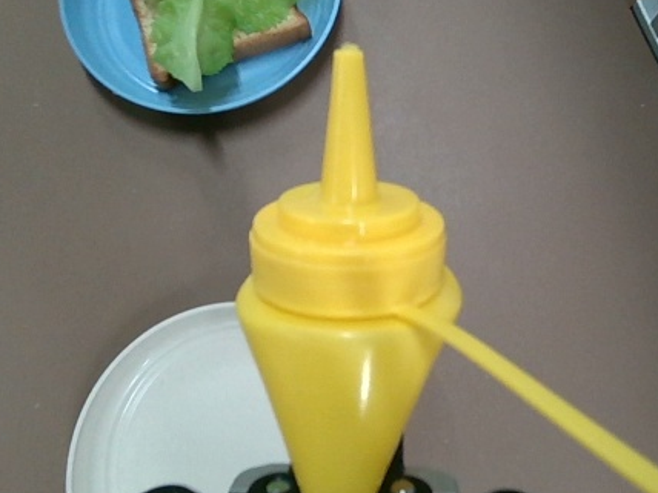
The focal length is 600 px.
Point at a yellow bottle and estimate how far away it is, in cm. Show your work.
Pixel: (348, 249)
Endpoints: (253, 350), (459, 288)
Span in the image = sqrt((459 - 253)^2 + (350 - 288)^2) = 215 px
Physical span ≈ 4.3 cm
Depth = focal length * physical span / span in the image = 600 * 4.3 / 215 = 12.0 cm
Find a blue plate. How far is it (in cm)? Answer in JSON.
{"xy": [94, 5], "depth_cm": 42.6}
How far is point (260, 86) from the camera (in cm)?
41.6
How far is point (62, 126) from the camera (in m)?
0.42
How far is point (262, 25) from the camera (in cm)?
41.6
